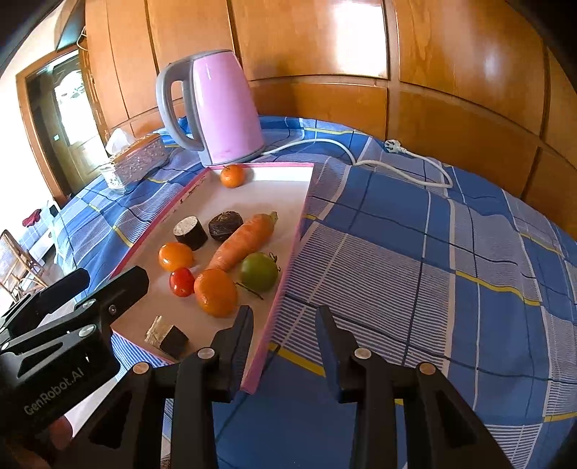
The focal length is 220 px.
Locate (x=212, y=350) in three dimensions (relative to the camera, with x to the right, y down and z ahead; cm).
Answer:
(-2.7, 3.8, 7.5)

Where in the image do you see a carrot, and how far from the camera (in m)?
[243, 241], 0.211 m

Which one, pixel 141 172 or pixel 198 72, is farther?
pixel 141 172

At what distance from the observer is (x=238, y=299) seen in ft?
0.631

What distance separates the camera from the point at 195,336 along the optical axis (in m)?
0.168

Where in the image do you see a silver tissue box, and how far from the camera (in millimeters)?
(137, 162), 426 millimeters

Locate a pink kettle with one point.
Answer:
(216, 104)

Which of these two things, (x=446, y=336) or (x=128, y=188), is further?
(x=128, y=188)

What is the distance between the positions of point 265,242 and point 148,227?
0.152m

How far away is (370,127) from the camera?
411 mm

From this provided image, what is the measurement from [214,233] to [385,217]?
208 millimetres

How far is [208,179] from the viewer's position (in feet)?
1.140

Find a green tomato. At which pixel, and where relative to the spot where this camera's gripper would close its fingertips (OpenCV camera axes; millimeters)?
(259,271), offset (-21, -20, 52)

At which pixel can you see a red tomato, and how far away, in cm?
[182, 281], 18.7 cm

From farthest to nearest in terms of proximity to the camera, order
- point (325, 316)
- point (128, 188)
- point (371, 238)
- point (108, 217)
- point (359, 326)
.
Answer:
point (128, 188) → point (108, 217) → point (371, 238) → point (359, 326) → point (325, 316)

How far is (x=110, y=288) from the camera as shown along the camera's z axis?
0.086 metres

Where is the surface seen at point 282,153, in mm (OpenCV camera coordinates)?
(-2, -188, 398)

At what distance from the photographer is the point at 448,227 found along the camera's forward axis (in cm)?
23.4

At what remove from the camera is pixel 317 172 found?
333 millimetres

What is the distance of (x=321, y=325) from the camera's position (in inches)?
3.92

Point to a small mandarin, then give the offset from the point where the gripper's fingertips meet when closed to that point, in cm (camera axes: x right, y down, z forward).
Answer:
(232,175), offset (-7.9, -15.0, 18.5)

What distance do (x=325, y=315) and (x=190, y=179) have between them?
1.280ft

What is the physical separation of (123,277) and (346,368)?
11.6 cm
